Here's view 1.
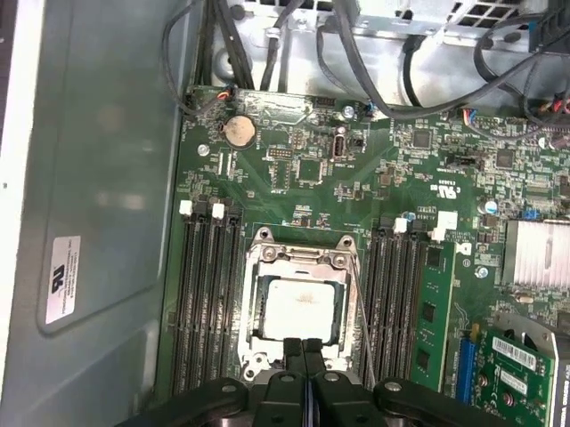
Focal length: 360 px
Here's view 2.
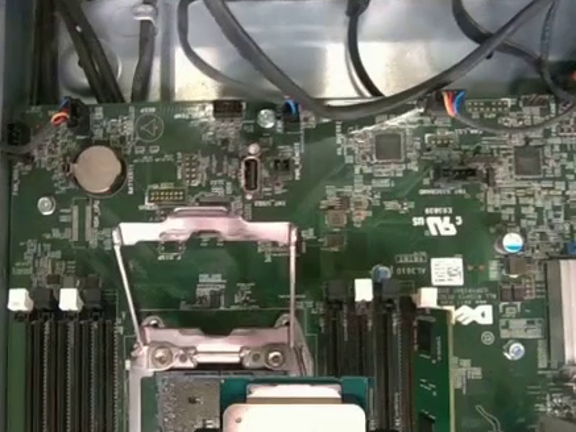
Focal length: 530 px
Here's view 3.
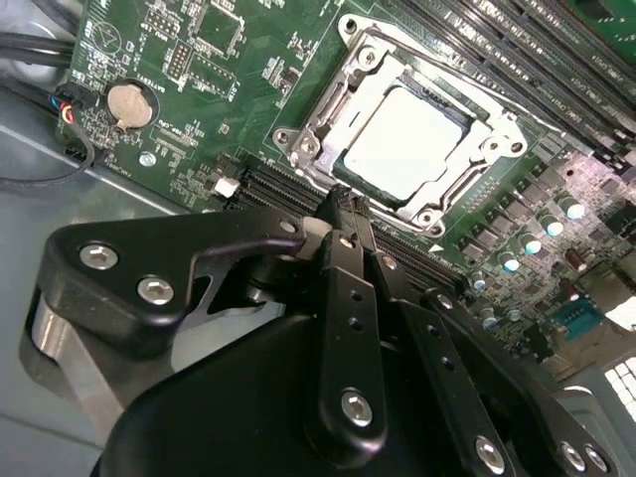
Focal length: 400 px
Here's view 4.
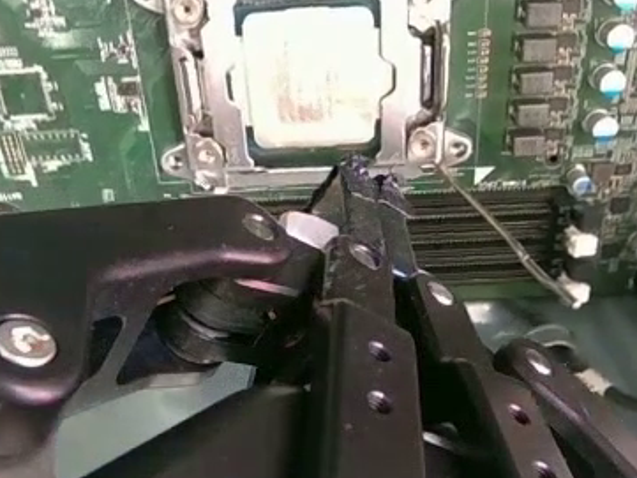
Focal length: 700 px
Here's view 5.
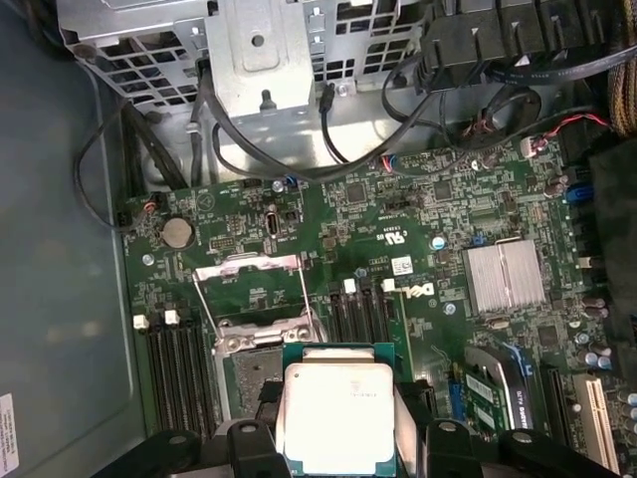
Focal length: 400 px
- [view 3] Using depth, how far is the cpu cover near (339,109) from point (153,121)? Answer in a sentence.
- It comes to 3.5 inches.
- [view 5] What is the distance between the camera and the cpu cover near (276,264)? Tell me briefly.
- 10.4 inches or so.
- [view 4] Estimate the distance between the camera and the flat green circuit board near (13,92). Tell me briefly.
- Maybe 8.7 inches.
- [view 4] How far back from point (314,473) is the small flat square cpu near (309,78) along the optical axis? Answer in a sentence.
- The gap is 5.6 inches.
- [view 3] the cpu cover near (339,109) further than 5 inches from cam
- yes
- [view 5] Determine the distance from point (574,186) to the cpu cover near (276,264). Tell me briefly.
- Straight line: 8.0 inches.
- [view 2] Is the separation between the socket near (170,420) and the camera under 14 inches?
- yes
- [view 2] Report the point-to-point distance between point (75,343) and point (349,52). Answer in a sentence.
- I get 6.7 inches.
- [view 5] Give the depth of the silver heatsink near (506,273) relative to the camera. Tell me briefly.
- Somewhere near 10.0 inches.
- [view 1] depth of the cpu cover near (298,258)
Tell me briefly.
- About 9.1 inches.
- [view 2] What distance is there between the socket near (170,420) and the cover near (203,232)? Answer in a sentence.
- My estimate is 3.1 inches.
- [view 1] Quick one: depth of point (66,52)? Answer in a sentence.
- Point (66,52) sits about 4.5 inches away.
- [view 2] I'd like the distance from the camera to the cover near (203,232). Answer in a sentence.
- The camera is 8.6 inches from the cover near (203,232).
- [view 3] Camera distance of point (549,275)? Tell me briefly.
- About 8.8 inches from the camera.
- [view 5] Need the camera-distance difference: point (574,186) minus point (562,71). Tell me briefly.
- 3.0 inches more distance.
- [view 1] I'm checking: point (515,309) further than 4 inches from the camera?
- yes
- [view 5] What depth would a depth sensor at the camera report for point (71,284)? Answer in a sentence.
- It's about 8.4 inches away.
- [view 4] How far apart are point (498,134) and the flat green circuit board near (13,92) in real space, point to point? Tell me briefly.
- Somewhere around 6.2 inches.
